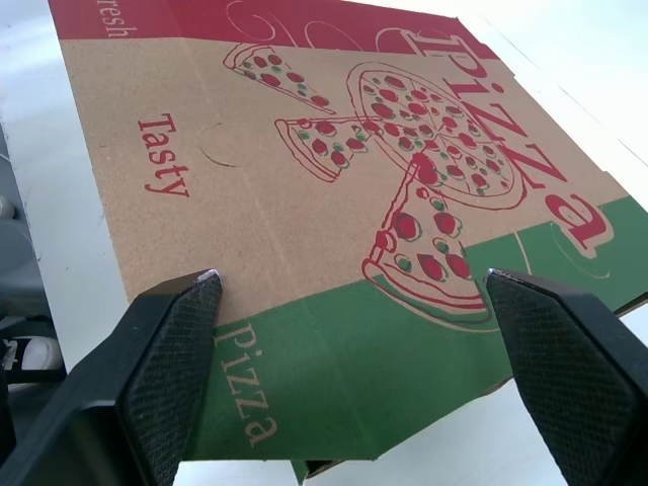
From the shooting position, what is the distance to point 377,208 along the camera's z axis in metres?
0.148

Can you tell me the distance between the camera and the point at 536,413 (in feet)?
0.268

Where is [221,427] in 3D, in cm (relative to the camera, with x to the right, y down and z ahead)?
(-2.3, 4.1, 9.1)

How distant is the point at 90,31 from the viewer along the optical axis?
0.493 feet

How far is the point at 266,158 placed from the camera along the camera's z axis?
0.468 ft

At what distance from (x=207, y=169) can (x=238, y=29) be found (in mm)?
88

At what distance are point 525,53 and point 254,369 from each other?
40.6 cm

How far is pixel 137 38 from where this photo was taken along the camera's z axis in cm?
15.5

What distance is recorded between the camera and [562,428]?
7.3 centimetres

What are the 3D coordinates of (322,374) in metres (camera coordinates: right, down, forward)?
(0.000, 0.034, 0.106)

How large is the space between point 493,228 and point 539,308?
9.3 centimetres

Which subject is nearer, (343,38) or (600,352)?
(600,352)

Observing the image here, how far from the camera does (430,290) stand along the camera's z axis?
5.32 inches

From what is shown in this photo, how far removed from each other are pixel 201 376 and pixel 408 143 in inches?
5.29

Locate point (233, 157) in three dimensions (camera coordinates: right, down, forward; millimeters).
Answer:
(-31, -30, 137)

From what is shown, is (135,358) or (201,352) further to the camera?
(201,352)

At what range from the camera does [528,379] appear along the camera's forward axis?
0.280 feet

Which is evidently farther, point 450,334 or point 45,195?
point 45,195

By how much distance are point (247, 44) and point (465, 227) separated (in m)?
0.123

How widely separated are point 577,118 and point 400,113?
0.761ft

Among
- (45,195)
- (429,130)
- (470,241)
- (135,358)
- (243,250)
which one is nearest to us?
(135,358)

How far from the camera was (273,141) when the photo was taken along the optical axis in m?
0.149

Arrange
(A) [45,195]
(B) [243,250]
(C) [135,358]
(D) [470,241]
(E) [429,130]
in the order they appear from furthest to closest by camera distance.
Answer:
(A) [45,195], (E) [429,130], (D) [470,241], (B) [243,250], (C) [135,358]
